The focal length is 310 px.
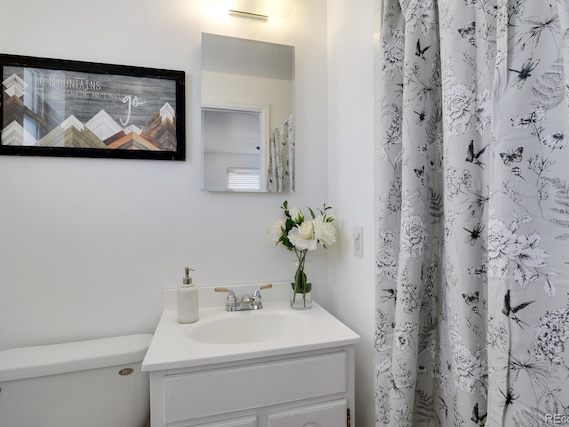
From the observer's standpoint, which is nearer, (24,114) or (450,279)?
(450,279)

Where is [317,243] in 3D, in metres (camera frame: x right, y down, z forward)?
(0.14, 0.13, 1.32)

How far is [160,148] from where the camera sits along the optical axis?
130cm

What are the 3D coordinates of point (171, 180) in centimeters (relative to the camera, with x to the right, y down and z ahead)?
(-48, -14, 132)

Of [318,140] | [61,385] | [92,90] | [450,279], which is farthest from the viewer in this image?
[318,140]

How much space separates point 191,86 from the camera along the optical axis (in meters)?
1.35

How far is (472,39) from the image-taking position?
692mm

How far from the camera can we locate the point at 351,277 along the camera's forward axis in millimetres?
1267

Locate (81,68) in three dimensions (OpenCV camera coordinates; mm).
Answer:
(-801, -573, 1226)

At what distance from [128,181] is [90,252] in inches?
12.5

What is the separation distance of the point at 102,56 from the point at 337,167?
1085mm

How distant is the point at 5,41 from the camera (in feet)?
3.87

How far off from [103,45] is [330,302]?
1482mm

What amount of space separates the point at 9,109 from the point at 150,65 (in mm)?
541

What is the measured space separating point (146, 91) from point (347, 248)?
1.07 meters

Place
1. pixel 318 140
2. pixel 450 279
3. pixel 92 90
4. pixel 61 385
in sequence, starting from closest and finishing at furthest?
pixel 450 279
pixel 61 385
pixel 92 90
pixel 318 140

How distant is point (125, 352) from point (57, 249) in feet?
1.61

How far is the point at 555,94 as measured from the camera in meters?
0.53

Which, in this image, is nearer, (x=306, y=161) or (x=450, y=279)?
(x=450, y=279)

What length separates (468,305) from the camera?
68 cm

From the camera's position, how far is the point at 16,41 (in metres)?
1.19

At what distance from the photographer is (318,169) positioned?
150 cm

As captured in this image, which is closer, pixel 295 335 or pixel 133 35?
pixel 295 335
